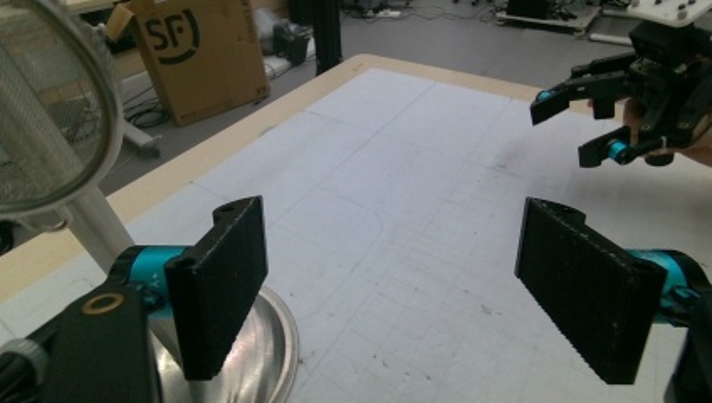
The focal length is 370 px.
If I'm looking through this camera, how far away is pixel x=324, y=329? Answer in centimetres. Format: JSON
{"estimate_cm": 27.7}

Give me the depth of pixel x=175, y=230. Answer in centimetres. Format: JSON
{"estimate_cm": 36.2}

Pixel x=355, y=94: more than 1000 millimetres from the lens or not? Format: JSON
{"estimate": false}

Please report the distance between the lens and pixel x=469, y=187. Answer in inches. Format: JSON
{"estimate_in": 15.8}

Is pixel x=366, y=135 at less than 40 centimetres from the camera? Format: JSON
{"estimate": false}

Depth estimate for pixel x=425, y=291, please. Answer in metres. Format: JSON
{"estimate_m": 0.301}

